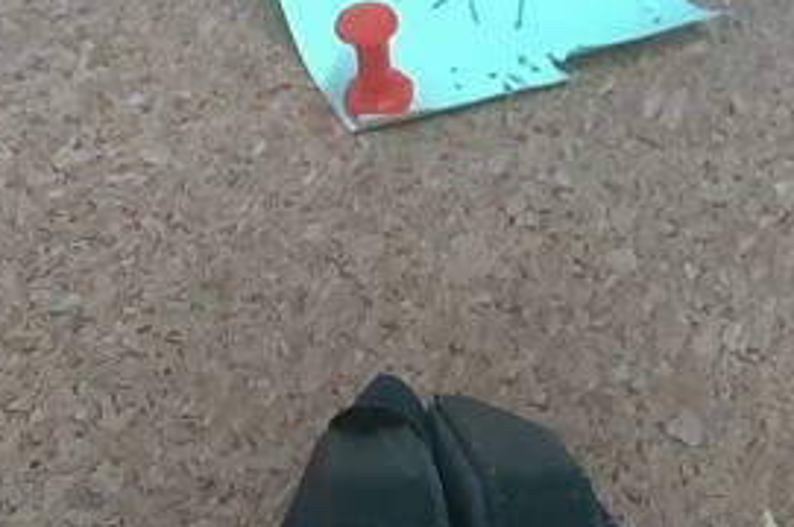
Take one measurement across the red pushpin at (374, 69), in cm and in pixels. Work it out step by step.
Physical size ≈ 1.3 cm
Endpoints: (367, 1), (380, 114)
Size in pixels = √((380 − 367)² + (114 − 1)²) = 114 px
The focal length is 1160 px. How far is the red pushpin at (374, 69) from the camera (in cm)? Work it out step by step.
Distance = focal length × physical size ÷ size in pixels = 1160 × 1.3 ÷ 114 = 13.2 cm
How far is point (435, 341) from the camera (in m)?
0.115
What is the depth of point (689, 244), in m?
0.123
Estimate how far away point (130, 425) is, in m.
0.107
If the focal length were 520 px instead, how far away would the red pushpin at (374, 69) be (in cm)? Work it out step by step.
Distance = focal length × physical size ÷ size in pixels = 520 × 1.3 ÷ 114 = 5.9 cm
